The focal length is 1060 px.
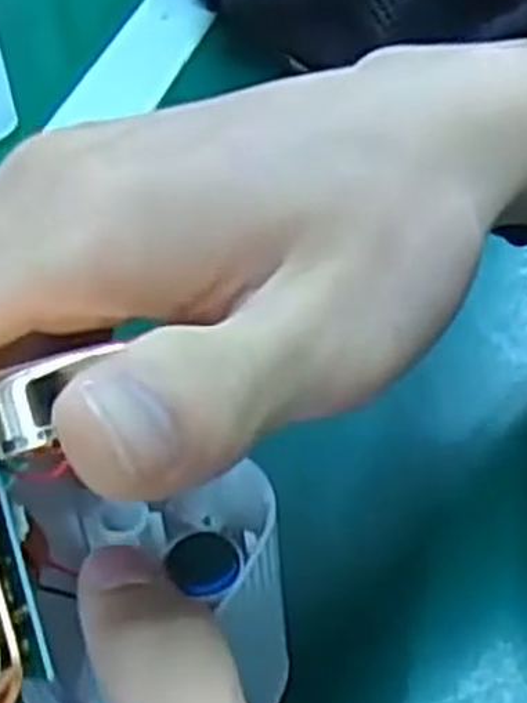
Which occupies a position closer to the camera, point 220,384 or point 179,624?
point 220,384

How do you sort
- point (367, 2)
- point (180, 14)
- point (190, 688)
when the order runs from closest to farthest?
point (190, 688) → point (367, 2) → point (180, 14)

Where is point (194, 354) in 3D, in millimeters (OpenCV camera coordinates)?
(-10, 0, 151)

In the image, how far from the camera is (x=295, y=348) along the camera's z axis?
0.162 m

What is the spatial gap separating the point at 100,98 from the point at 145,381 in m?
0.344

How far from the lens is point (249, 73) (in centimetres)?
46.5

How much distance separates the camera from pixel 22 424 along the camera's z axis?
154mm

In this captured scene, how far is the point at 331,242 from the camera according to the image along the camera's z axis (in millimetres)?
176

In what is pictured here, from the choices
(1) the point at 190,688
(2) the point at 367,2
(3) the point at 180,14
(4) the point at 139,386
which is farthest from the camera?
(3) the point at 180,14

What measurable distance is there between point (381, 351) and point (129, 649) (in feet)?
0.207

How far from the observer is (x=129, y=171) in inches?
6.78

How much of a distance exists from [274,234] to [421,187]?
0.107 ft

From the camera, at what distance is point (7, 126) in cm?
45.3

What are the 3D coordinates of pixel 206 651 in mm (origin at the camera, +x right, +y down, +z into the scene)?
(-9, 48, 170)

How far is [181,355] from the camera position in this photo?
0.493 ft

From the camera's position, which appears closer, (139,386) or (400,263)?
(139,386)

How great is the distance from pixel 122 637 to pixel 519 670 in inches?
4.76

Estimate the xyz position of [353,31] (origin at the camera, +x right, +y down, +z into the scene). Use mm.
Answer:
(35, -125, 420)

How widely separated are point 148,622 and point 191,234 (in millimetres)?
63

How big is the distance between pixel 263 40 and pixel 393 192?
29.0 centimetres

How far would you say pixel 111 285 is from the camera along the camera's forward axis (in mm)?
168

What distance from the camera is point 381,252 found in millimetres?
180
